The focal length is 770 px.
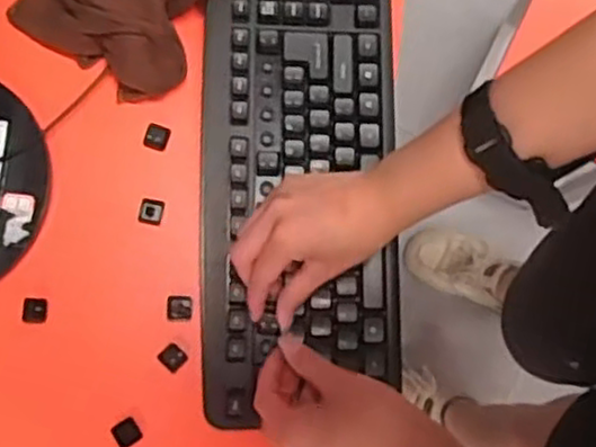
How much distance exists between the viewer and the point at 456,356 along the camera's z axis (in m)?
1.370

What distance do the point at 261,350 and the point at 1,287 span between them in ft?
0.644

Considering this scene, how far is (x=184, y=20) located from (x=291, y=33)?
9.2 cm

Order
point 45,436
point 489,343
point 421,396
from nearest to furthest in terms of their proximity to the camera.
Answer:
point 45,436 → point 421,396 → point 489,343

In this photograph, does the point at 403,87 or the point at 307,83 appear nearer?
the point at 307,83

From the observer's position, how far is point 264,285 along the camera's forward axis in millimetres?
519

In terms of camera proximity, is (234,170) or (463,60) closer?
(234,170)

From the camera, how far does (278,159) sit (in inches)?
22.55

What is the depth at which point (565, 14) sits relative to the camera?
1083mm

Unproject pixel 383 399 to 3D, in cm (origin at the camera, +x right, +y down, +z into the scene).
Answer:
(5.0, 10.2, 45.3)

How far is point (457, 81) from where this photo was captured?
144.8 cm

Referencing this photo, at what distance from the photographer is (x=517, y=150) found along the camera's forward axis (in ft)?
1.390

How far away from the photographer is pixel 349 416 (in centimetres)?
45.4

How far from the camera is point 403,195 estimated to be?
0.478 meters

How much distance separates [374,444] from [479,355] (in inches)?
38.35

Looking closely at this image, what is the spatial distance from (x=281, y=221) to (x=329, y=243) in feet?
0.112

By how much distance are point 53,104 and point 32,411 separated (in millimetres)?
228

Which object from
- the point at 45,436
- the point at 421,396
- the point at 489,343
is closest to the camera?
the point at 45,436

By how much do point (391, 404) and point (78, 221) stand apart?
0.274 m

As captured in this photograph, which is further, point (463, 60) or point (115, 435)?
point (463, 60)

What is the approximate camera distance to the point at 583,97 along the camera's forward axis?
386 millimetres

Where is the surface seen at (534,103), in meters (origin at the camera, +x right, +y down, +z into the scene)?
(0.126, -0.064, 0.404)

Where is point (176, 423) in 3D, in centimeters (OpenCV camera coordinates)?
(-8.7, 14.4, 56.4)
